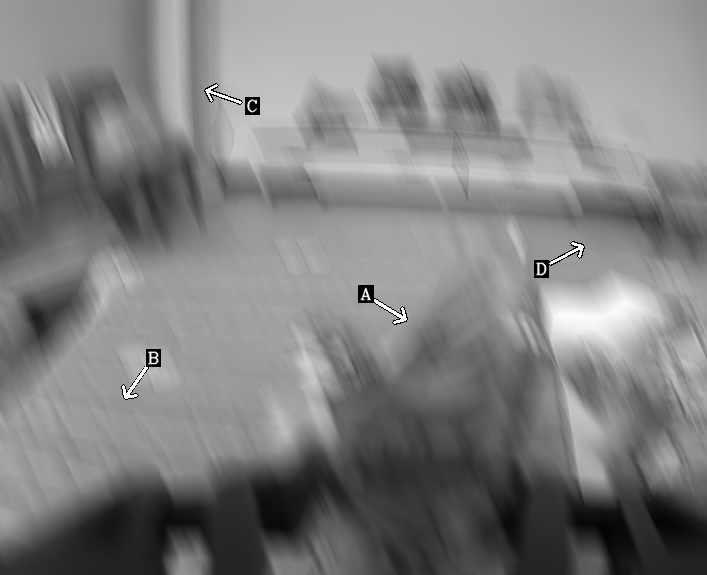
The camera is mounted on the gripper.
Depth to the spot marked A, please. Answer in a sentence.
The range from the camera to the spot marked A is 0.5 m.
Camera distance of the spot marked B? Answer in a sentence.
Along the camera's viewing axis, the spot marked B is 0.4 m out.
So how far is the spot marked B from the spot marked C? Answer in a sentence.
From the spot marked B to the spot marked C it is 2.6 m.
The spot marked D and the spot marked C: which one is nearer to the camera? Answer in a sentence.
For the spot marked D versus the spot marked C, closer to the camera is the spot marked D.
